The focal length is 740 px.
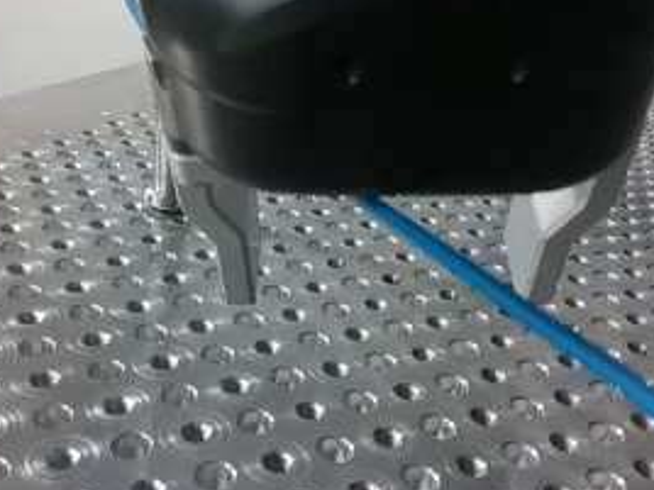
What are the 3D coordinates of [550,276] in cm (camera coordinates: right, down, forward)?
(4.9, 0.7, 16.4)

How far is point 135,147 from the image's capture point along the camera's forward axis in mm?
331

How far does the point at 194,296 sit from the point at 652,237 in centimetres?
20.6

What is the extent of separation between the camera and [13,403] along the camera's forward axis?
0.550 ft

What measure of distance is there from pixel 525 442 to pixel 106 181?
0.621 feet

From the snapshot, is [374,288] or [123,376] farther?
[374,288]

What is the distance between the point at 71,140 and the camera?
1.077ft

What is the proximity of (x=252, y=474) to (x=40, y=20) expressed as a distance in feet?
4.54

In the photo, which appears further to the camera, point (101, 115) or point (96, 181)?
point (101, 115)

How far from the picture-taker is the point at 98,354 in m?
0.19

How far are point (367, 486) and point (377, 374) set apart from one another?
42 millimetres

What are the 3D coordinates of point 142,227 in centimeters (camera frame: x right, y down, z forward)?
(-6.4, -0.6, 25.8)

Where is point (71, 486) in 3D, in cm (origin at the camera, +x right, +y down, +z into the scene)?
(-5.1, 4.8, 14.8)

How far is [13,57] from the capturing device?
1.42 metres

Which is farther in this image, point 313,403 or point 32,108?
point 32,108

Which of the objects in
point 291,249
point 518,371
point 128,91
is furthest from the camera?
point 128,91

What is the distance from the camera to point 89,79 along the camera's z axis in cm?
42.4

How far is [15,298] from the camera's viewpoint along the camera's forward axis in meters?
0.21

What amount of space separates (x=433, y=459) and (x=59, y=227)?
0.15m

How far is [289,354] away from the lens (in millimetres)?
200

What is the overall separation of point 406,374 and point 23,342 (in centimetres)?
9.9

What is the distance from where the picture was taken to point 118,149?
12.83 inches

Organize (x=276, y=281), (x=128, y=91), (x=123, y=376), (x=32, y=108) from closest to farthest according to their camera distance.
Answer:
(x=123, y=376), (x=276, y=281), (x=32, y=108), (x=128, y=91)
